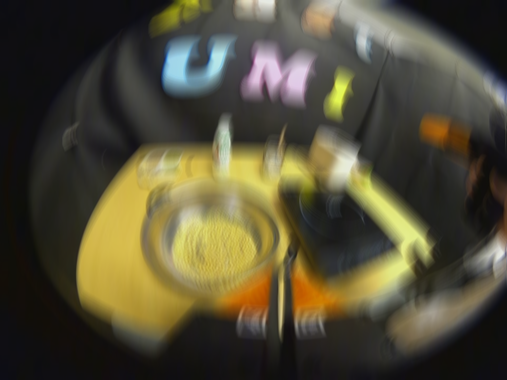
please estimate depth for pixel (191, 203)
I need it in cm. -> around 40.1 centimetres
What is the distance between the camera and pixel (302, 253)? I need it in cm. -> around 35.3 centimetres
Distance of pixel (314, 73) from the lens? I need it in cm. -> around 66.2 centimetres
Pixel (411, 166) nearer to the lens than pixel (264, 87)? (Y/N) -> N
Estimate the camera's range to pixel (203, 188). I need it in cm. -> around 40.5 centimetres
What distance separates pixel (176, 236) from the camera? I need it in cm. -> around 34.3 centimetres
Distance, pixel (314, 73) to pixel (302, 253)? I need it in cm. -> around 96.6 centimetres
